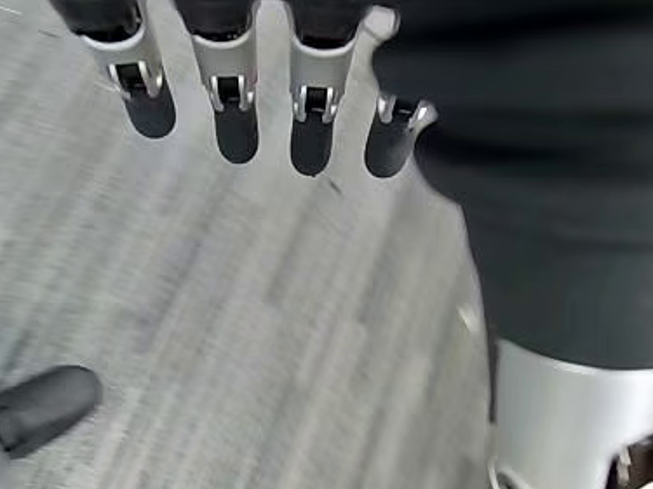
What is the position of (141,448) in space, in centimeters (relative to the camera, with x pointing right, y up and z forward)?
(-19.2, -21.2, 53.8)

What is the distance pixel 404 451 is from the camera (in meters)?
0.668

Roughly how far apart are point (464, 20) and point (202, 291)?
22.84 inches

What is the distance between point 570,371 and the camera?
66 mm

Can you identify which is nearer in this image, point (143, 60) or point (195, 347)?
point (143, 60)

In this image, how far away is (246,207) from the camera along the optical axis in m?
0.665

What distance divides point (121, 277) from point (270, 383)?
8.12 inches

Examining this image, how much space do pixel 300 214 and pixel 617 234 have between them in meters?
0.642

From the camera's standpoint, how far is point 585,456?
0.230 ft

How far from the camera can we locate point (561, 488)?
0.074 metres

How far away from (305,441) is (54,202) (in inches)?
15.10

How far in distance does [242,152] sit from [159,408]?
1.451 feet

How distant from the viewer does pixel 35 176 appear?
569 mm

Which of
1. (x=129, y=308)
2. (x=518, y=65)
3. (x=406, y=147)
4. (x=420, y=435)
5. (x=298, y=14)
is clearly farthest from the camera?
(x=420, y=435)

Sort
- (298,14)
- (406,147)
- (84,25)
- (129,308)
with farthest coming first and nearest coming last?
(129,308)
(406,147)
(298,14)
(84,25)

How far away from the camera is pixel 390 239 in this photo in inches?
29.34

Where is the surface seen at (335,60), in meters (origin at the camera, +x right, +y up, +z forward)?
(0.002, 0.050, 0.157)

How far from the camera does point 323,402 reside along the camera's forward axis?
0.638 meters

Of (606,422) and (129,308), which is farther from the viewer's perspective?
(129,308)

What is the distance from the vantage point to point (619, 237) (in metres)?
0.056

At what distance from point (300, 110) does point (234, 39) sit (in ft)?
0.119

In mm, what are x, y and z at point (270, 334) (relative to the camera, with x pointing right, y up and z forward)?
(-65, -107, 633)

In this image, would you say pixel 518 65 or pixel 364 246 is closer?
pixel 518 65
